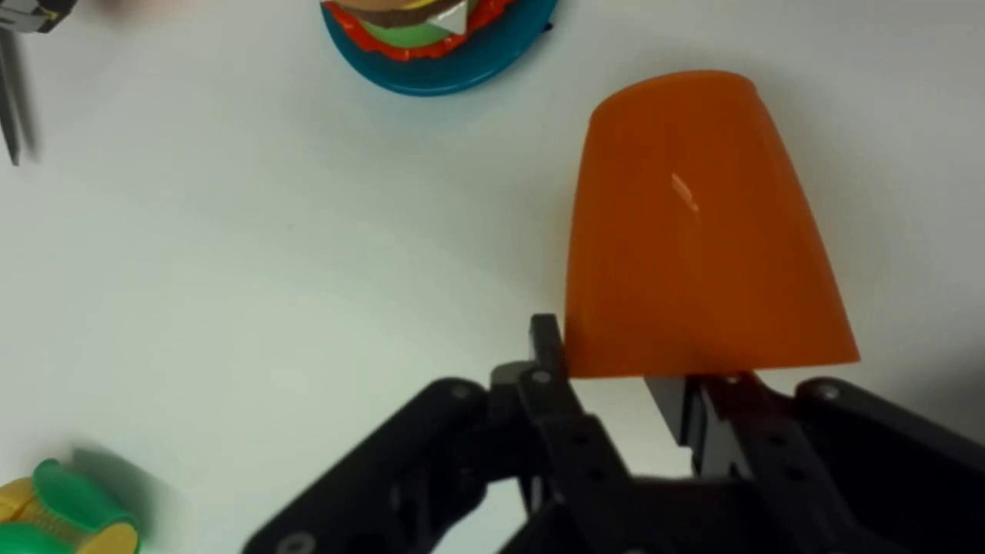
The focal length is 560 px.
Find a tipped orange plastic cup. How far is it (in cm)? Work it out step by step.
Location: (700, 231)
Opposite edges: (571, 231), (811, 214)
Span in the image = sqrt((811 - 571)^2 + (231 - 214)^2) = 241 px
Physical span: about 6.2 cm
Depth = focal length * physical span / span in the image = 560 * 6.2 / 241 = 14.4 cm
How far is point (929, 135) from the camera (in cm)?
18.6
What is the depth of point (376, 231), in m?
0.23
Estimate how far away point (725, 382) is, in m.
0.12
